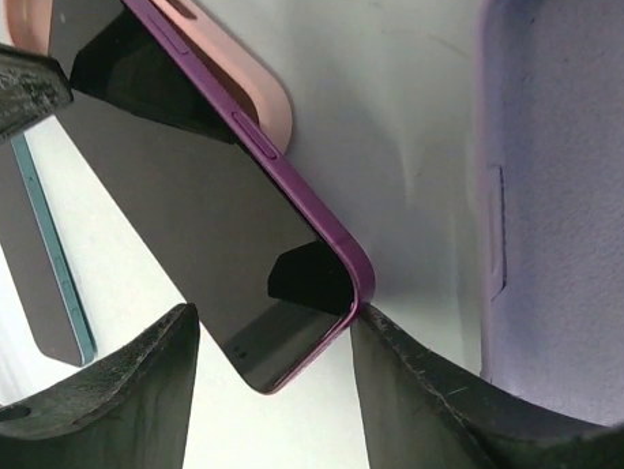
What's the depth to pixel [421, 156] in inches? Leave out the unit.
5.1
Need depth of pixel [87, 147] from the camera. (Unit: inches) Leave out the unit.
8.0
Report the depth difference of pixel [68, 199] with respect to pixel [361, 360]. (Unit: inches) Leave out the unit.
5.0
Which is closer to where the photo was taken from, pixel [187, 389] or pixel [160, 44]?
pixel [187, 389]
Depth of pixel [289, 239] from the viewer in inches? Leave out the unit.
5.7
